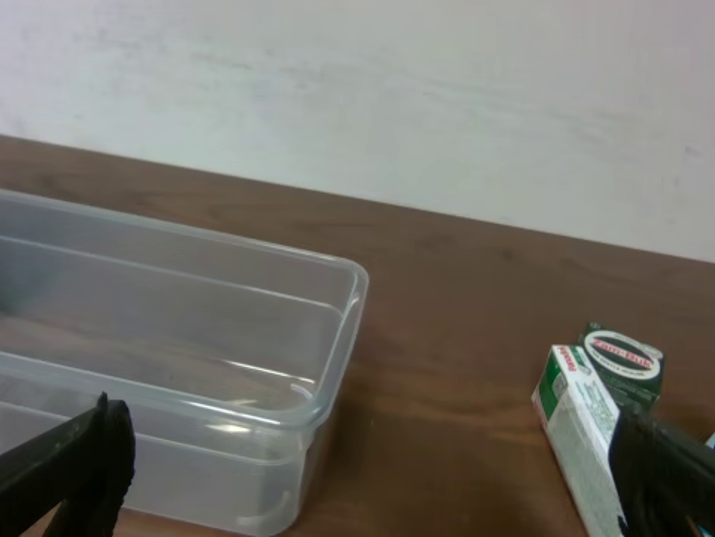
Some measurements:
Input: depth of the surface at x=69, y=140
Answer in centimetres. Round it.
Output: 65 cm.
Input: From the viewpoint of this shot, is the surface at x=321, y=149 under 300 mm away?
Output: No.
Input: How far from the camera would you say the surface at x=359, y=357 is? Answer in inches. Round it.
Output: 14 in.
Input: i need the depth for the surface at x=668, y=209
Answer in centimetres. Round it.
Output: 56 cm.
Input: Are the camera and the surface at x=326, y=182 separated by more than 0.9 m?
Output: No.
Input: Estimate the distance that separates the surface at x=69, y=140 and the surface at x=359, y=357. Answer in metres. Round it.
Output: 0.53 m.
